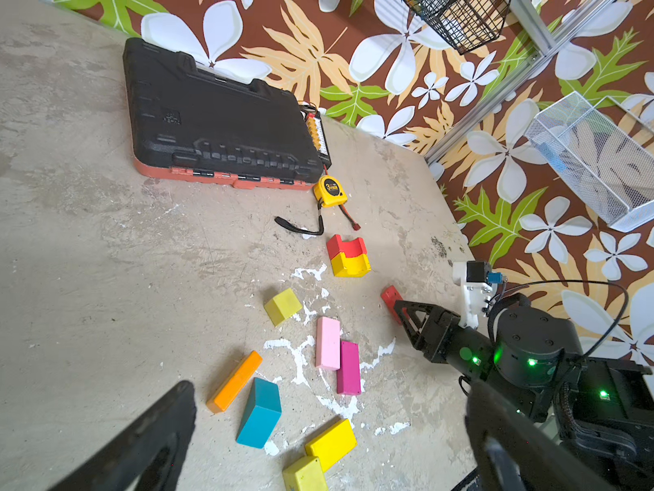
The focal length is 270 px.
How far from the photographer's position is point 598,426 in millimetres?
264

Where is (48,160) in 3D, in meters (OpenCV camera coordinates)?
(-0.298, -0.085, 0.299)

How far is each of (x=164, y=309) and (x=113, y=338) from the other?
47mm

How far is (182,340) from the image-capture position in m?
0.29

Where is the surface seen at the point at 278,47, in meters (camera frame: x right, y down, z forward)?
(-0.097, -0.373, 0.552)

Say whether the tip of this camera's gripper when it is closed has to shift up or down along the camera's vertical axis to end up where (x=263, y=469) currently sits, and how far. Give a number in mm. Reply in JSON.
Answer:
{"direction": "down", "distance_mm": 160}

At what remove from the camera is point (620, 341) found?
22.72 inches

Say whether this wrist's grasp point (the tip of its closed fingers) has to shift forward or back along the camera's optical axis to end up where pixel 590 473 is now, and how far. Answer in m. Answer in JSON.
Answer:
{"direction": "back", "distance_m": 0.035}

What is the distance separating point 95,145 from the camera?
33.3cm

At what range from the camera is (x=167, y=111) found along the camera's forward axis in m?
0.34

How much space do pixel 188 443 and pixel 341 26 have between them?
65.9 cm

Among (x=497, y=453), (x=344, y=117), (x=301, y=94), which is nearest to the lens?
(x=497, y=453)

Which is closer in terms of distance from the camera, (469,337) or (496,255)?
(469,337)

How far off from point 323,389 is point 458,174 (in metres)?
0.81

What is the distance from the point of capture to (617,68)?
59.5 centimetres

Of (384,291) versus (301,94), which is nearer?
(384,291)

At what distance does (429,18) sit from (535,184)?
19.64 inches

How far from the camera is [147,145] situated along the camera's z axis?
0.31 meters

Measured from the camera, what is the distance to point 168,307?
29.7cm

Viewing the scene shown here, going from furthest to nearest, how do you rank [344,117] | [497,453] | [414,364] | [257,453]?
[344,117]
[414,364]
[257,453]
[497,453]

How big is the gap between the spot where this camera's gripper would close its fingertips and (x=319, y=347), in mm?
280

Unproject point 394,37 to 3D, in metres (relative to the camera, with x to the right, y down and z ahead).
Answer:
(0.149, -0.424, 0.592)

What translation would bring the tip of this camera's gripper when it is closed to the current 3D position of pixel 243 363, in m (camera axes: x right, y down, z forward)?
(-0.086, 0.063, 0.191)

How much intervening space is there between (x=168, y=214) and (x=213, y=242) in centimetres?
6.2

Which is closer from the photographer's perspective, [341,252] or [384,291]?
[341,252]

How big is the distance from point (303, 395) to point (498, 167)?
31.64 inches

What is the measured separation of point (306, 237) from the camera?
45.1 centimetres
